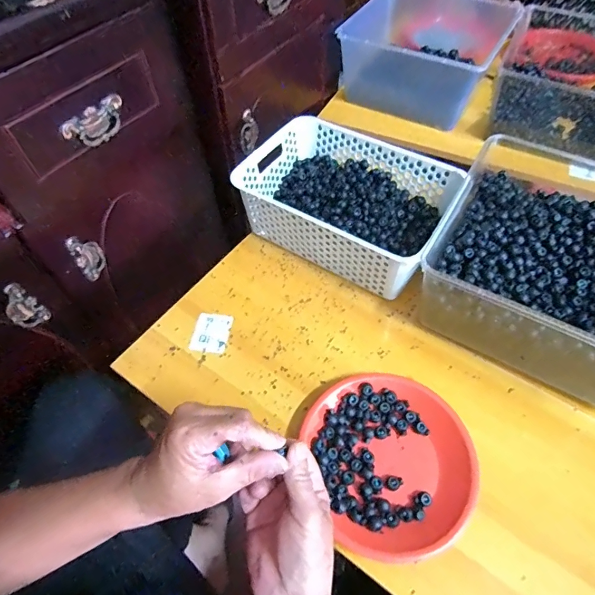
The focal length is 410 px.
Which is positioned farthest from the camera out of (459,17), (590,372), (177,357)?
(459,17)

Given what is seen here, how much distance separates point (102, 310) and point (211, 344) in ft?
0.824

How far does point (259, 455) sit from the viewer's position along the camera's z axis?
0.331 meters

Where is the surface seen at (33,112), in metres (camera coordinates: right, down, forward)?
(-0.300, -0.210, 0.461)

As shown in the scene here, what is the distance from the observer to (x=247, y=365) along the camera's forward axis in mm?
548

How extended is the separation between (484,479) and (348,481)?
0.524 feet

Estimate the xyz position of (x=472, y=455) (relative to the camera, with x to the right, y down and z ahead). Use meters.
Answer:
(0.196, 0.177, 0.453)

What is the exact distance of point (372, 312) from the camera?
1.950 ft

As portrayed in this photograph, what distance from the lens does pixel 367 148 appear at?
2.154 ft

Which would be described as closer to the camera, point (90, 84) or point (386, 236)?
point (90, 84)

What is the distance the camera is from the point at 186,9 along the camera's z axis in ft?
1.748

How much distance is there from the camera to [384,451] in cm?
47.3

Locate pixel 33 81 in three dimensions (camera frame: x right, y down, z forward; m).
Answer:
(-0.288, -0.235, 0.441)

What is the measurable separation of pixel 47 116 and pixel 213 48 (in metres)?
0.257

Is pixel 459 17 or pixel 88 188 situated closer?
pixel 88 188

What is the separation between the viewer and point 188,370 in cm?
54.5

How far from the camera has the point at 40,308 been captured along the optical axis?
0.598 metres

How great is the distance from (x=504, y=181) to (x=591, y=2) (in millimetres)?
842

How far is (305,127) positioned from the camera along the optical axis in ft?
2.227

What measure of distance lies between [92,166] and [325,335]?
40.0 centimetres

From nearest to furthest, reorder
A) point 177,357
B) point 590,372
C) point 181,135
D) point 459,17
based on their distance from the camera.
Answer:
point 590,372, point 177,357, point 181,135, point 459,17

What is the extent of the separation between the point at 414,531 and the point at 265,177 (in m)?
0.536

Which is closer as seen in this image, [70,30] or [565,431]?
[70,30]
